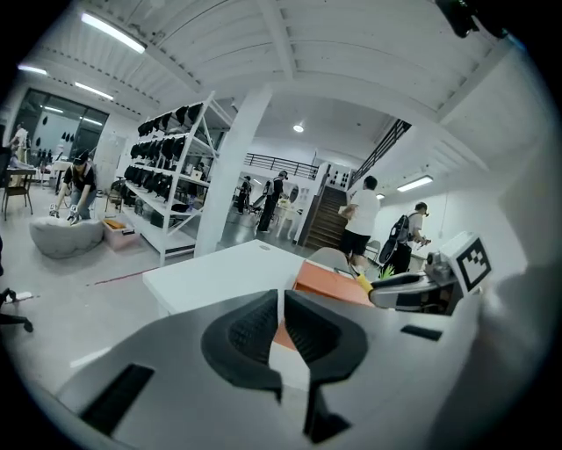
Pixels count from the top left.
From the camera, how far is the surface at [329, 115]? 4.70 meters
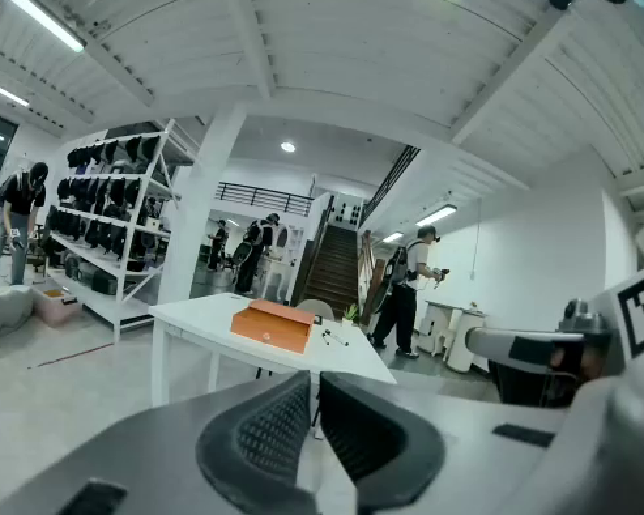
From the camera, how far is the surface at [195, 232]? 1.82 meters
